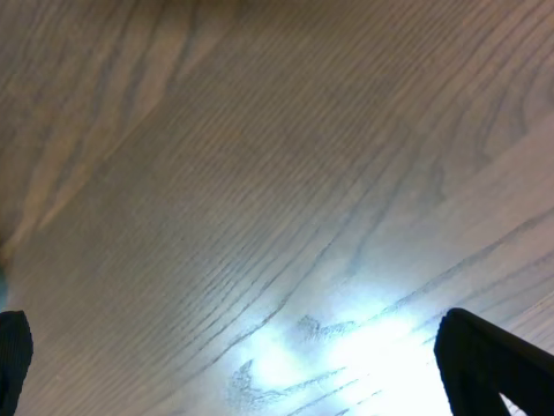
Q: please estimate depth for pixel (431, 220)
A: ~10.4 inches
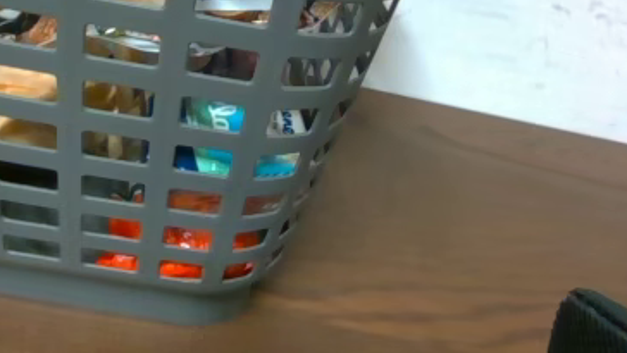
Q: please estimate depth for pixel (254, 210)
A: ~10.1 inches
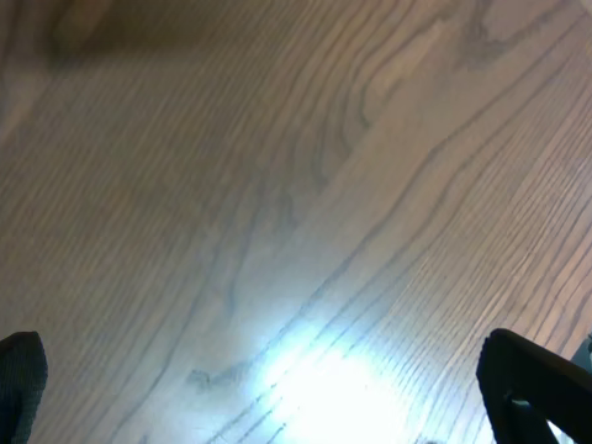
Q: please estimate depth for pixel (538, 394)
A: ~3.1 inches
